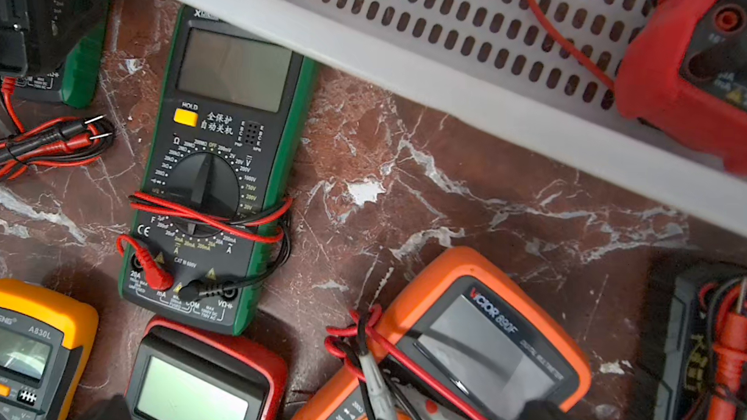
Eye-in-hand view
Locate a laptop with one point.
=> not in frame
